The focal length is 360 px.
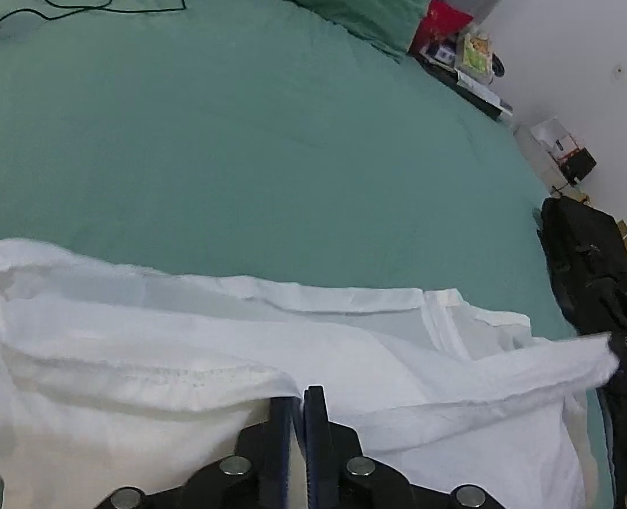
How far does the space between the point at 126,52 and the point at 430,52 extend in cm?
96.8

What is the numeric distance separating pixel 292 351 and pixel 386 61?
0.741 meters

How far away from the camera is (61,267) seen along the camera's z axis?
152 mm

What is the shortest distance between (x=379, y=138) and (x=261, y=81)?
0.154 m

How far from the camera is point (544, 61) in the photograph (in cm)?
138.1

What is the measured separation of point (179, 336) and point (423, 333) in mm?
177

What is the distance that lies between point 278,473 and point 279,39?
1.884 feet

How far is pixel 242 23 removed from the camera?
18.48 inches

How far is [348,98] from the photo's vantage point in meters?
0.448

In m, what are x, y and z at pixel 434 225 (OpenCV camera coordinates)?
(0.127, -0.032, 0.357)

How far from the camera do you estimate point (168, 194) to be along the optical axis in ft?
0.704

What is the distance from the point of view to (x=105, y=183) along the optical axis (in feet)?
0.641

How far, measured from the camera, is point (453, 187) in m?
0.445

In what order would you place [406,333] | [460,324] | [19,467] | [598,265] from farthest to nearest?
[598,265] > [460,324] > [406,333] > [19,467]

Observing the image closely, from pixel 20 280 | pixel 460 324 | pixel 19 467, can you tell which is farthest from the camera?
pixel 460 324

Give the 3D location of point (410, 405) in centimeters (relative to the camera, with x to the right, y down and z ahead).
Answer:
(5.2, 7.8, 17.0)

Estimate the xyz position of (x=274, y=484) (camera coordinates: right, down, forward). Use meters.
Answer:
(-0.008, 0.052, 0.068)

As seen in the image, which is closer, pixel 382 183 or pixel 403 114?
pixel 382 183

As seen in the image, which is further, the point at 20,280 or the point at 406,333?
the point at 406,333

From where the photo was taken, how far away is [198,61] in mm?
335

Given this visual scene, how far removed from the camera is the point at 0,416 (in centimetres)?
9.7

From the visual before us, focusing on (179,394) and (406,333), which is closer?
(179,394)

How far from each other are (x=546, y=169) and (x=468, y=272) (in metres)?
1.695
